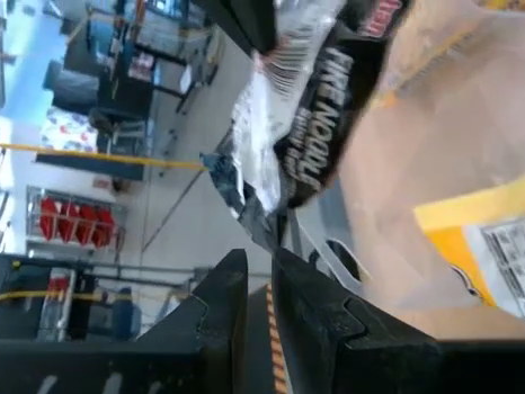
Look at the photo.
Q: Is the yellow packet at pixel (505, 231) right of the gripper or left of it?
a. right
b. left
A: a
